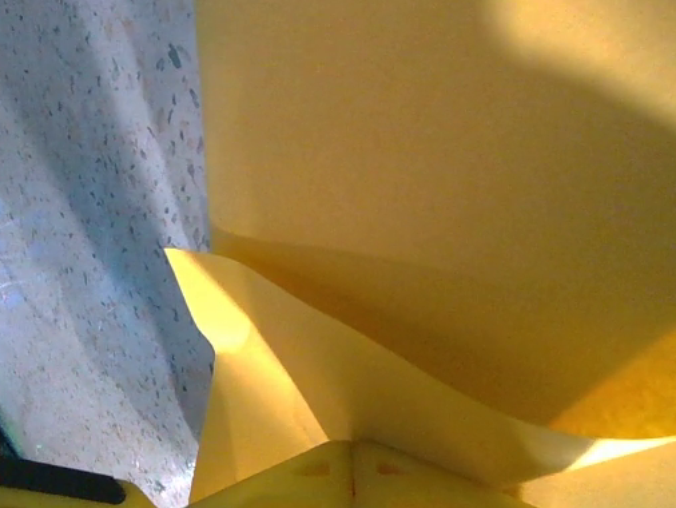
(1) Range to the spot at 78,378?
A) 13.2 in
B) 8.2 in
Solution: B
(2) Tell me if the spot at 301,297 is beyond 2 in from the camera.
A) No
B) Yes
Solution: B
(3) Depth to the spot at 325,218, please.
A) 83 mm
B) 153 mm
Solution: A
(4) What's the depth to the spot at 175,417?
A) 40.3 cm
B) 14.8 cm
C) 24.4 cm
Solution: B
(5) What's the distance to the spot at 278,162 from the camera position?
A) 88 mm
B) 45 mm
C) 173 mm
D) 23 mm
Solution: A
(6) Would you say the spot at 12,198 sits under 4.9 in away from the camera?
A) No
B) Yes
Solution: A
